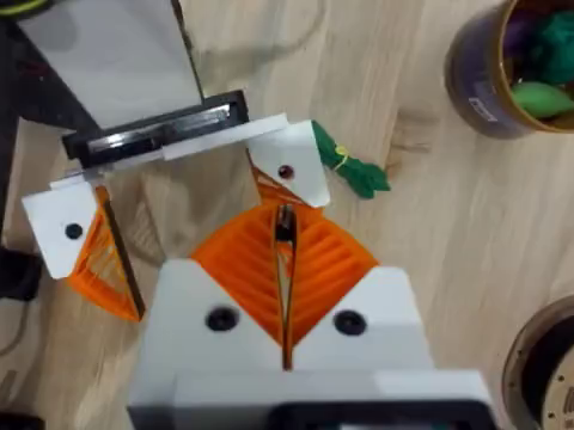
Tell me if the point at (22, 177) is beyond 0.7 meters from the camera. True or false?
false

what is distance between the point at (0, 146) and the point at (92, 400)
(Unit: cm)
approximately 100.2 centimeters

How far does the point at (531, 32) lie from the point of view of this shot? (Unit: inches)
approximately 16.7 inches

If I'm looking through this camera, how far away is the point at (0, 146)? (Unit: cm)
approximately 117.1 centimeters

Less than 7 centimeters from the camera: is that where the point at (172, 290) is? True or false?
false

